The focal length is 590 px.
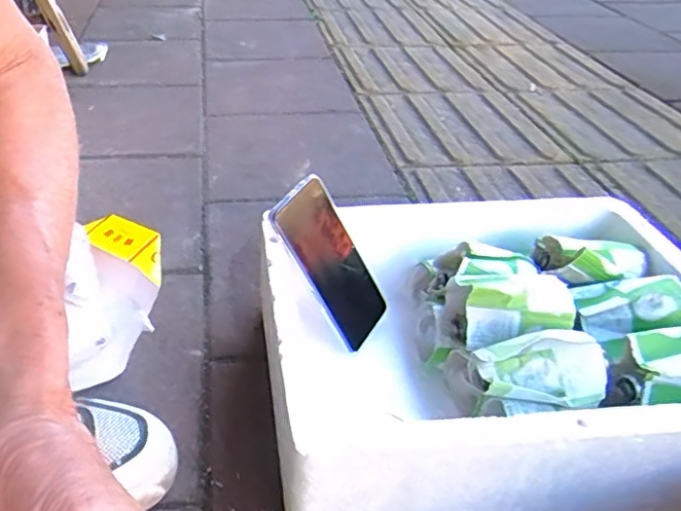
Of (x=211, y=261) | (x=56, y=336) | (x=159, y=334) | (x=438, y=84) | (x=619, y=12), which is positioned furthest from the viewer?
(x=619, y=12)

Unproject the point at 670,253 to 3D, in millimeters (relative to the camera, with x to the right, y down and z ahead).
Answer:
(310, -3, 613)

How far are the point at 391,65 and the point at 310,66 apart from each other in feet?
0.60

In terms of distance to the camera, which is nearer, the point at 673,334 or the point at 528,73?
the point at 673,334

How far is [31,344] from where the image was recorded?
23.6 cm

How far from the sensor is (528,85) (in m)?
1.29

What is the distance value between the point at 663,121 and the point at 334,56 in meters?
0.67

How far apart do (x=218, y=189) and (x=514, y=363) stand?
513 millimetres

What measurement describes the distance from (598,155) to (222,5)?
3.653ft

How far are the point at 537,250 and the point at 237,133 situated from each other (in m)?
0.57

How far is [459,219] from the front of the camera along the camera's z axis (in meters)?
0.63

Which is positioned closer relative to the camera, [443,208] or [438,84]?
[443,208]

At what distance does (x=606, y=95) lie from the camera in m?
1.28

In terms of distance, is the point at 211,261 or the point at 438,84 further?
the point at 438,84

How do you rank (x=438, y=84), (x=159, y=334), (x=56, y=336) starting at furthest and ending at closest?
(x=438, y=84) → (x=159, y=334) → (x=56, y=336)

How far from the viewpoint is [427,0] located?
5.848ft

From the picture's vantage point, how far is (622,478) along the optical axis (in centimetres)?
46.5

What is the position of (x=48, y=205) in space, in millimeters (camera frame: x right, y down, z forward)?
(-144, -24, 275)

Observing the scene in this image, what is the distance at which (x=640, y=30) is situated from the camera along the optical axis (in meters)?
1.77

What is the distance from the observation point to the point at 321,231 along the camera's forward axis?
0.57 meters

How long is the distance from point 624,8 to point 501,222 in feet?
5.23

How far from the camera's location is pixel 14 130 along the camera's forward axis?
283 mm

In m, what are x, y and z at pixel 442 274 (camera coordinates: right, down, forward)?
(0.094, 0.018, 0.590)
